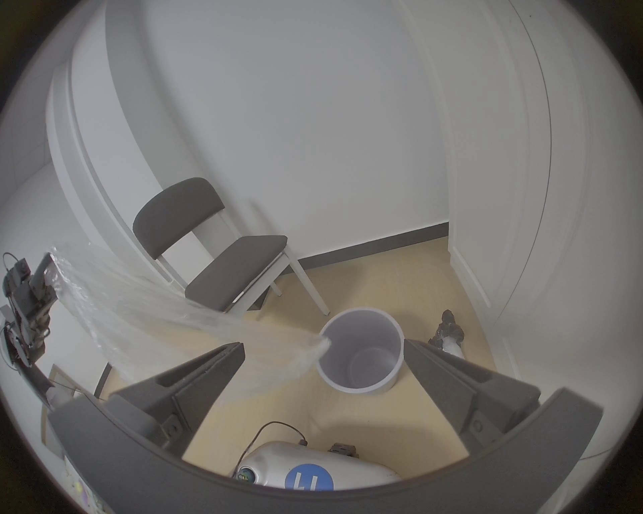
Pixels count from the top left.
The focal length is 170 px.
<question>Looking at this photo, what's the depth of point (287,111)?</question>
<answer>Depth: 57.6 centimetres.</answer>
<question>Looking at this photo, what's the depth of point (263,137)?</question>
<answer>Depth: 65.3 centimetres.</answer>
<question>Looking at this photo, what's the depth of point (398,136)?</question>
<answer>Depth: 58.8 centimetres.</answer>
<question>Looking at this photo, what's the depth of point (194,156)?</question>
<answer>Depth: 71.4 centimetres.</answer>
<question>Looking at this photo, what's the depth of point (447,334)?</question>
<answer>Depth: 40.3 centimetres.</answer>
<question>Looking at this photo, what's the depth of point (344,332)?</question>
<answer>Depth: 50.9 centimetres.</answer>
